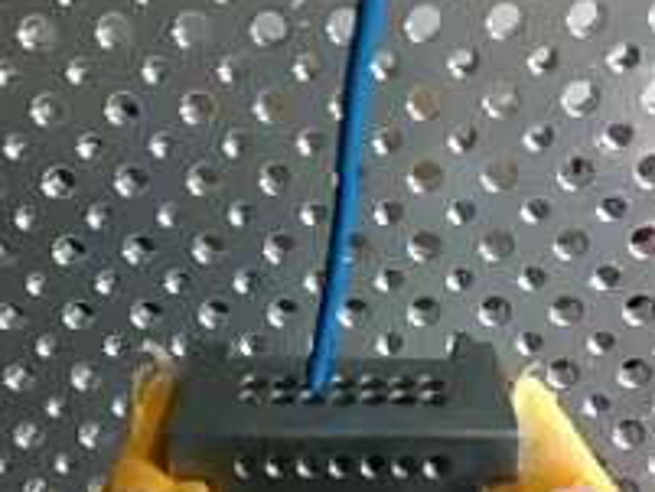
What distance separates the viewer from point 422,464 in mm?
123

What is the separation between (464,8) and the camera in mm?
249

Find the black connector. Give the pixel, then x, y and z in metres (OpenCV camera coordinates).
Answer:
[343, 467], at (0.002, 0.029, 0.126)

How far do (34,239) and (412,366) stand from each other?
170mm

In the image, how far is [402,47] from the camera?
25.3 centimetres

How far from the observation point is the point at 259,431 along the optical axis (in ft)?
0.404

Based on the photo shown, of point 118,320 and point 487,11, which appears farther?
point 118,320

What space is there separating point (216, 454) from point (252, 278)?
0.519ft

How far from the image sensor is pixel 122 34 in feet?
0.846

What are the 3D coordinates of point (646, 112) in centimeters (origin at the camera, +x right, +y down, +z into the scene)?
(8.3, -3.5, 25.6)

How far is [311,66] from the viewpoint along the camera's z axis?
0.852 feet

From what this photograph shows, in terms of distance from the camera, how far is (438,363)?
13.7cm

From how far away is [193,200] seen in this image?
270 millimetres

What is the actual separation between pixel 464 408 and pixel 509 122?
0.478ft

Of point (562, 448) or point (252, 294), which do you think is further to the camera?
point (252, 294)

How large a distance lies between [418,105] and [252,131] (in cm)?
4.5

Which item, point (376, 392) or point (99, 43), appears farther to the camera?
point (99, 43)

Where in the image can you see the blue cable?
[350, 154]

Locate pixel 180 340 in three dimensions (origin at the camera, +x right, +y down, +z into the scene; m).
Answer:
(-0.043, 0.028, 0.288)
